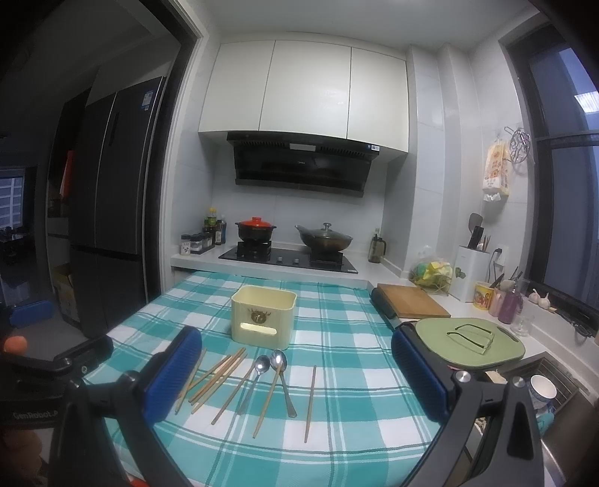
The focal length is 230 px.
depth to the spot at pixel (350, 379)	0.473 meters.
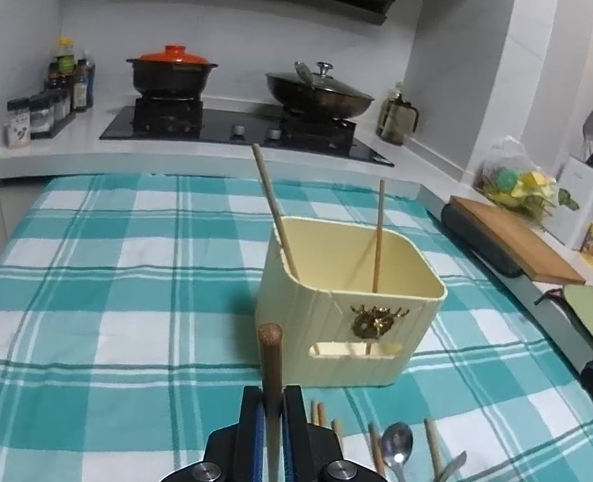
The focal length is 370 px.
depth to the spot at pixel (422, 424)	0.339 meters.
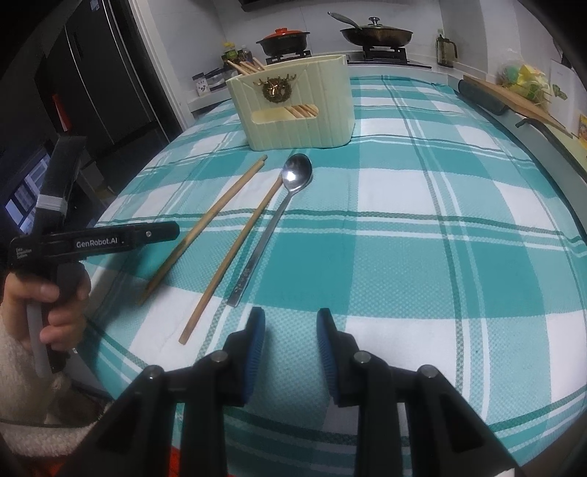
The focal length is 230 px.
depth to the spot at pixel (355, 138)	0.287 meters.
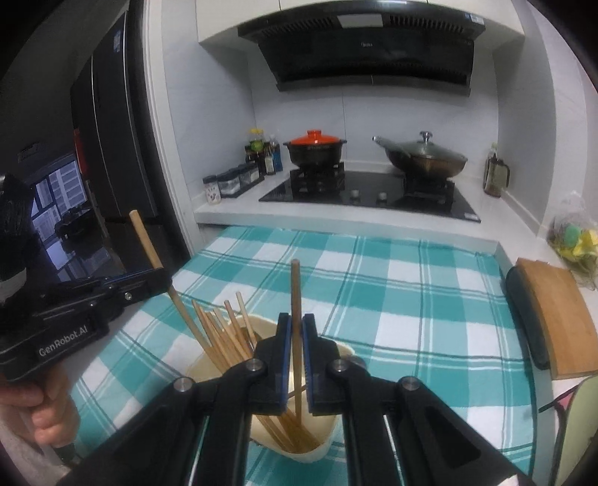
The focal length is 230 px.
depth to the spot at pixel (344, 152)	1.035 meters.
